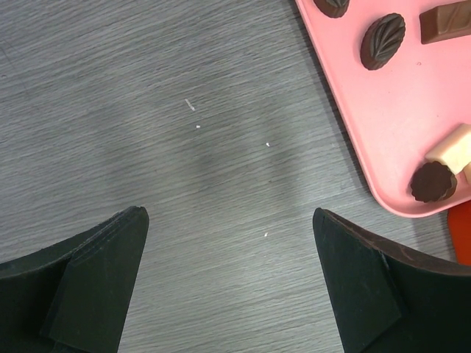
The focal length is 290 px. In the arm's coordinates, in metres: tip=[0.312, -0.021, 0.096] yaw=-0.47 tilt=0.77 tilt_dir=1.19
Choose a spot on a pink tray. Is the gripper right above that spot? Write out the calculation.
Pink tray: pixel (399, 108)
Going straight down, the gripper lands at: (238, 189)
Offset right in the picture ≈ 0.119 m
Offset up in the picture ≈ 0.063 m
Picture right, in the arm's axes = (cos(yaw), sin(yaw)) = (cos(-0.47), sin(-0.47)) = (0.892, -0.453)
Picture up, in the arm's axes = (-sin(yaw), cos(yaw)) = (0.453, 0.892)
Move = offset right × picture right + offset up × picture up = 0.119 × (0.892, -0.453) + 0.063 × (0.453, 0.892) = (0.135, 0.002) m
Target = tip + move = (0.312, -0.021) + (0.135, 0.002) = (0.447, -0.019) m
Distance to move = √(0.135² + 0.002²) = 0.135 m
Lined up (within 0.02 m)? 0.135 ≥ 0.02, so no
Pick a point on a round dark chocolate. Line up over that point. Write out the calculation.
Round dark chocolate: pixel (434, 183)
Going straight down, the gripper lands at: (238, 189)
Offset right in the picture ≈ 0.140 m
Offset up in the picture ≈ 0.009 m
Picture right, in the arm's axes = (cos(yaw), sin(yaw)) = (cos(-0.47), sin(-0.47)) = (0.892, -0.453)
Picture up, in the arm's axes = (-sin(yaw), cos(yaw)) = (0.453, 0.892)
Move = offset right × picture right + offset up × picture up = 0.140 × (0.892, -0.453) + 0.009 × (0.453, 0.892) = (0.129, -0.055) m
Target = tip + move = (0.312, -0.021) + (0.129, -0.055) = (0.441, -0.076) m
Distance to move = √(0.129² + (-0.055)²) = 0.140 m
Lined up to begin with (within 0.02 m)? 0.140 ≥ 0.02, so no
